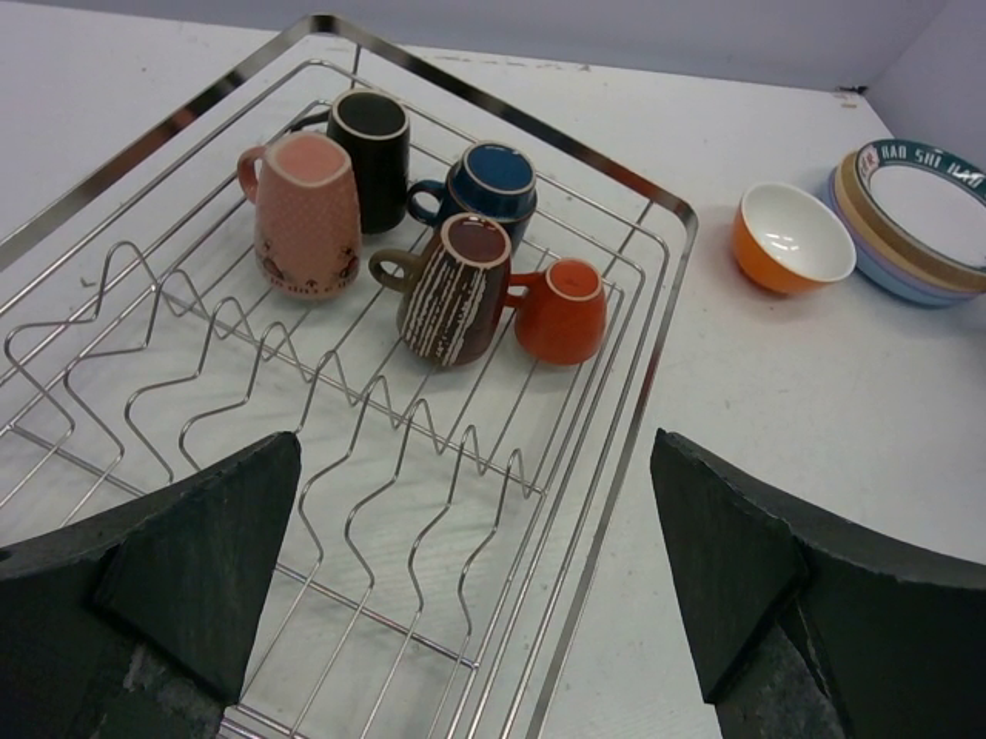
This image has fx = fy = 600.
<question>To measure how far the black mug at (367, 122) is from the gripper, holding the tape's zero end at the gripper, which way would the tape run as seen from the camera, left or right?</question>
<answer>left</answer>
<question>Scanning the gripper right-to-left across the camera view, does it line up with the black mug at (367, 122) after or before crossing where it is now?</question>
<answer>after</answer>
